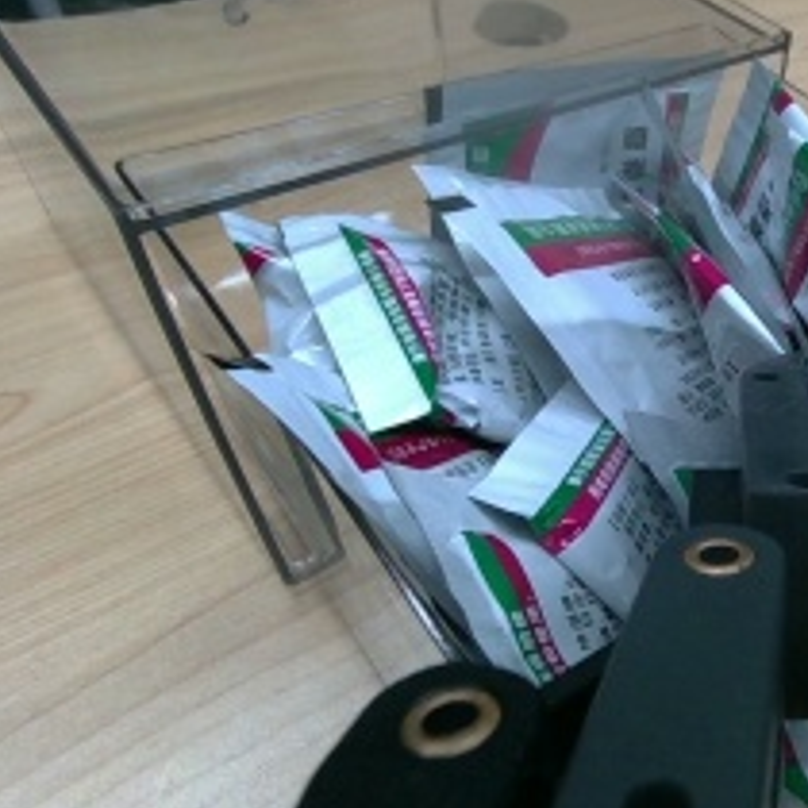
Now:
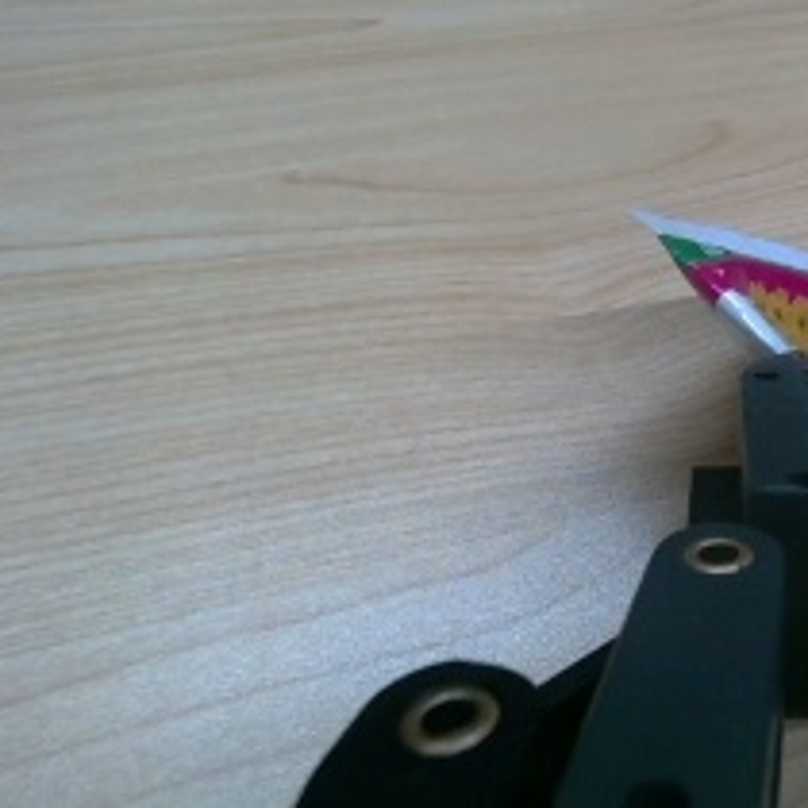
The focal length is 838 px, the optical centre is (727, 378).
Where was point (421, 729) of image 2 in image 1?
on the gripper
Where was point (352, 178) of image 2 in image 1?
out of view
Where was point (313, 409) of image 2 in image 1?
out of view
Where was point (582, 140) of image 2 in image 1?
out of view
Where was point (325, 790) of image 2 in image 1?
on the gripper
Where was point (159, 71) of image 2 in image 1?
out of view
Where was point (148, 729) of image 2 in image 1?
out of view
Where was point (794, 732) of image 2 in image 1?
out of view
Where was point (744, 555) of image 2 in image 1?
on the gripper
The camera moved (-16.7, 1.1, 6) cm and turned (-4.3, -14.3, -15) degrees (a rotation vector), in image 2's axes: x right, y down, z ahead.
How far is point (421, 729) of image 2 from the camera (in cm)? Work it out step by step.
Same point in image 1: it moves with the camera, so can't triangulate
Depth ≈ 5.6 cm
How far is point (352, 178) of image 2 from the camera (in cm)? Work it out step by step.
Same point in image 1: out of view, so can't triangulate
Depth ≈ 17.6 cm
